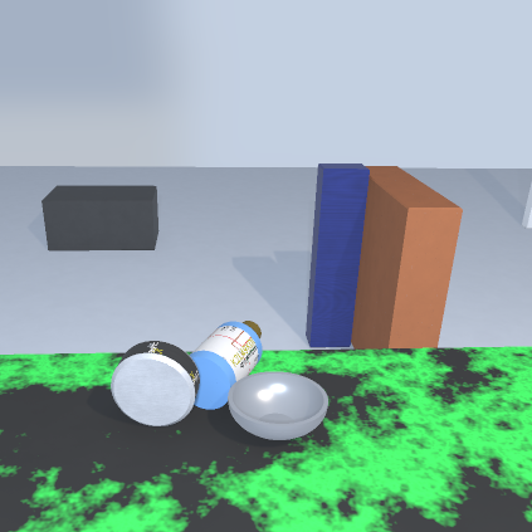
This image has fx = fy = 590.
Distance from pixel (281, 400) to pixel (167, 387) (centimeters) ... 12.8 cm
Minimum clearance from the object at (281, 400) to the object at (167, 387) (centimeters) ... 3.1 cm
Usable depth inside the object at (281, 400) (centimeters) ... 3.3 cm
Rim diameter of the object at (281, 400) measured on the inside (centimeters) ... 9.1 cm
